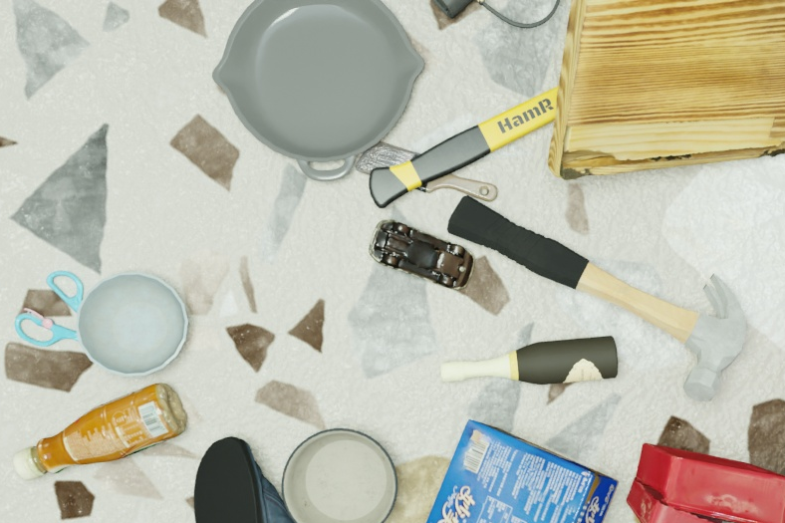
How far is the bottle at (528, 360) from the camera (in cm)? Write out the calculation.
Endpoints: (440, 371), (618, 357)
Physical span ≈ 18.8 cm
Span in pixels = √((618 − 440)² + (371 − 357)²) = 179 px
Focal length ≈ 910 px
Distance from the camera = focal length × physical span ÷ span in pixels = 910 × 18.8 ÷ 179 = 95.6 cm
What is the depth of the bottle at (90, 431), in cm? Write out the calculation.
Endpoints: (16, 470), (182, 403)
Physical span ≈ 18.3 cm
Span in pixels = √((182 − 16)² + (470 − 403)²) = 179 px
Distance from the camera = focal length × physical span ÷ span in pixels = 910 × 18.3 ÷ 179 = 93.0 cm
